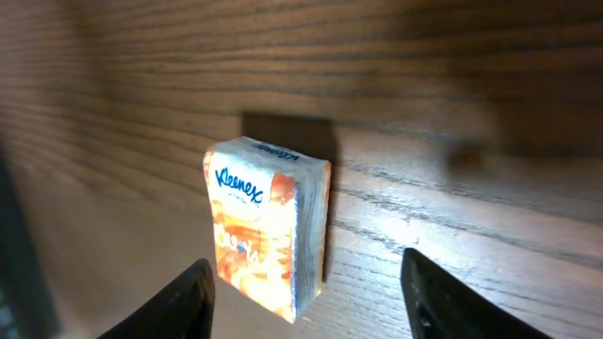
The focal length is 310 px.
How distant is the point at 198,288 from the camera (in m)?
0.09

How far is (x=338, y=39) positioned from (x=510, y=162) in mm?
75

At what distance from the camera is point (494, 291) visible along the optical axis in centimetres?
11.7

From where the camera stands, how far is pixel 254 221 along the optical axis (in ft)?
0.41

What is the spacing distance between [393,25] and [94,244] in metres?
0.32

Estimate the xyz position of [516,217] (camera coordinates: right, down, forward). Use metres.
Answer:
(0.076, 0.017, 0.106)

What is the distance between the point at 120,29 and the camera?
178 mm

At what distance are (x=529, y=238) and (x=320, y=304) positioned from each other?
10.3 cm

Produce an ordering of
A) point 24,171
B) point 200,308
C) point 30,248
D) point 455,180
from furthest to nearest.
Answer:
1. point 30,248
2. point 24,171
3. point 455,180
4. point 200,308

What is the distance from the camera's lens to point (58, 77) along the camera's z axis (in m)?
0.23

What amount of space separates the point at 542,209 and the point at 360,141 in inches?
2.60

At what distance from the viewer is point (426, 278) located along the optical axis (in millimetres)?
77

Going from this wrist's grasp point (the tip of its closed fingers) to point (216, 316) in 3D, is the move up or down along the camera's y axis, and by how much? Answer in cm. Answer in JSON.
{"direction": "down", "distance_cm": 7.3}

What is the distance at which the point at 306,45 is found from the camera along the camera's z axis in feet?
0.41

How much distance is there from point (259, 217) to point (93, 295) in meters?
0.32

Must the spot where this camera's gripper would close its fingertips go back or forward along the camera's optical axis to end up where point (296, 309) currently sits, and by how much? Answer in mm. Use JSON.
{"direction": "forward", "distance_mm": 37}

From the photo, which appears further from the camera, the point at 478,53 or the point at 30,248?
the point at 30,248

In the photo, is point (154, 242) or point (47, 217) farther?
point (47, 217)

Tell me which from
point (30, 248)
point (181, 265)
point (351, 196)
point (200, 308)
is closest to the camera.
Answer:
point (200, 308)

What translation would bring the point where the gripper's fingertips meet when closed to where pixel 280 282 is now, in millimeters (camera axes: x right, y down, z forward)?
(-8, 13, 33)

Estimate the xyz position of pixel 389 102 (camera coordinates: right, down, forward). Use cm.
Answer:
(3.4, -2.5, 11.5)

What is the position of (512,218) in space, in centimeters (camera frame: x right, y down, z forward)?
(7.5, 1.8, 10.6)

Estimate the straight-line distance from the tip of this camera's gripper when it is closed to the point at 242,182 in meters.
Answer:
0.05

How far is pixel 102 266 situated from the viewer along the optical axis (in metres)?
0.29

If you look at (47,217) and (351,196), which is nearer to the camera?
(351,196)

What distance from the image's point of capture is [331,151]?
0.439 feet
